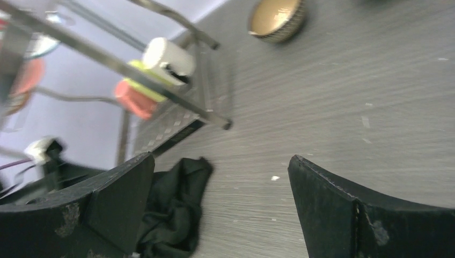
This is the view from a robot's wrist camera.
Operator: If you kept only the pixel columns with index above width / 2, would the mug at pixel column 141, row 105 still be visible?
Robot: no
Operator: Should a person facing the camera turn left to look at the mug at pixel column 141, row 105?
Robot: no
